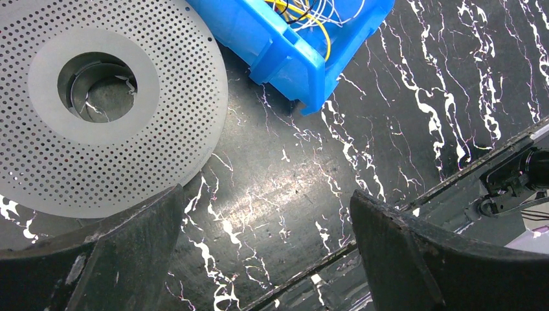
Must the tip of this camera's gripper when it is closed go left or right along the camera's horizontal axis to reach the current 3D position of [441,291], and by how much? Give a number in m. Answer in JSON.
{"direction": "right", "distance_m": 0.046}

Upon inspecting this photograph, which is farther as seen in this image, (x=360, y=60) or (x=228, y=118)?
(x=360, y=60)

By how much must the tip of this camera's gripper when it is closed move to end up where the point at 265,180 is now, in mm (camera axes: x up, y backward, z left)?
(-7, -167, 2)

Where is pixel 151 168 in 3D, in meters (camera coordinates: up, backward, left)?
(-0.008, -0.220, 0.093)

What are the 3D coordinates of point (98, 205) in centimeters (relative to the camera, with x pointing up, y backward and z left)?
(-3.6, -20.9, 12.9)

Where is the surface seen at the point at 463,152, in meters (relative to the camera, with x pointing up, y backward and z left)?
(0.008, -0.402, -0.281)

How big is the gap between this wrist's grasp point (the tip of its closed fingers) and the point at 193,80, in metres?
0.130

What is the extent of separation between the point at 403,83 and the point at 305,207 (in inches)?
8.45

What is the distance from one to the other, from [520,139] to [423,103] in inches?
7.87

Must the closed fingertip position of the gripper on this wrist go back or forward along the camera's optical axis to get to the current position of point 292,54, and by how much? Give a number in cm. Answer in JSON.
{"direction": "forward", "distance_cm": 6.7}

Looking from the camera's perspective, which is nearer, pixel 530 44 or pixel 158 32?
pixel 158 32

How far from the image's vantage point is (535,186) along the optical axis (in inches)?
16.41

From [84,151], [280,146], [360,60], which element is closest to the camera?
[84,151]

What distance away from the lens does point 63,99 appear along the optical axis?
21.3cm

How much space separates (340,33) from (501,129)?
31.0cm

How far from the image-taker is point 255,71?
0.286m

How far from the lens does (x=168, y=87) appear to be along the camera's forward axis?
8.88 inches

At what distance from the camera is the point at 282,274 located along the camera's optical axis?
1.051 feet

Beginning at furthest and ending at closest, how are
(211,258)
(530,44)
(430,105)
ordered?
(530,44) → (430,105) → (211,258)

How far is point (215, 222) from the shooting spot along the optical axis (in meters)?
0.300

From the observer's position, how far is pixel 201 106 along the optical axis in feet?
0.762

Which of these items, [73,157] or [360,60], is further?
[360,60]

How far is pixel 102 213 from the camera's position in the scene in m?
0.210

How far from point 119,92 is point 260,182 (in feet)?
0.561

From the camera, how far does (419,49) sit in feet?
1.258

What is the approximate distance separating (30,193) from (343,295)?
33.2 centimetres

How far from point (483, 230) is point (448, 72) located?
239 mm
